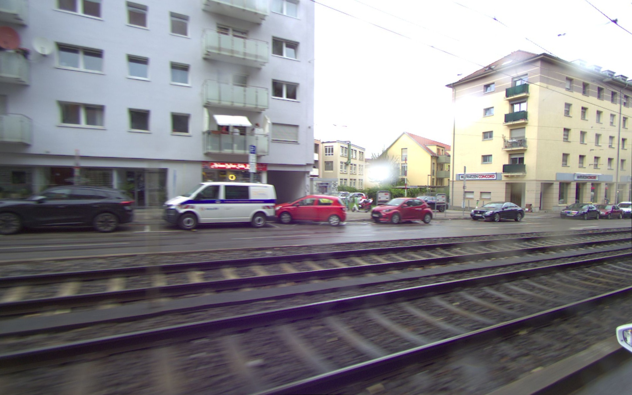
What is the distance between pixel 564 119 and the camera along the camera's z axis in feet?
123

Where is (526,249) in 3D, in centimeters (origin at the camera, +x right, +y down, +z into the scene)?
(639, 146, 994)

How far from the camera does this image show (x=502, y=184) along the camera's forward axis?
124 ft

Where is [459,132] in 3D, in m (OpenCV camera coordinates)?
(18.53, -8.52, 42.76)

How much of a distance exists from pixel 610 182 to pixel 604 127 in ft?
23.9

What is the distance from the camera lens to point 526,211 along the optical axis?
32.5m

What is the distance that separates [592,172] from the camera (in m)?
41.2

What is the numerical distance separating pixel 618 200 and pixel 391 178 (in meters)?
30.0

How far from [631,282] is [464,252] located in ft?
13.1

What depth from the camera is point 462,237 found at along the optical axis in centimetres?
1200

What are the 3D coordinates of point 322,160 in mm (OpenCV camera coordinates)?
(809, -7627, 65078)

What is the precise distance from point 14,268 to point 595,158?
55.0m

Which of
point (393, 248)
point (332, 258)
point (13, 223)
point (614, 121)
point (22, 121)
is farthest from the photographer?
point (614, 121)

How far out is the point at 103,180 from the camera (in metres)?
18.3

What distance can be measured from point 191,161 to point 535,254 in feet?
57.1

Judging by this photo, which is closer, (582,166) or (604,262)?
(604,262)

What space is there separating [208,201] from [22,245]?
596 cm

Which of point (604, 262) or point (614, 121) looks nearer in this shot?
point (604, 262)

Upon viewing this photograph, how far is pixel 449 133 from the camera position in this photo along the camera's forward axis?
145 ft

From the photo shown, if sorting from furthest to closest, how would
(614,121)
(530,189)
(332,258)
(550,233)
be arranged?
(614,121)
(530,189)
(550,233)
(332,258)

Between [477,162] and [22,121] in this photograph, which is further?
[477,162]

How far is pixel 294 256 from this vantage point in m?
7.70

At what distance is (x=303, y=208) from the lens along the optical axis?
16512 millimetres
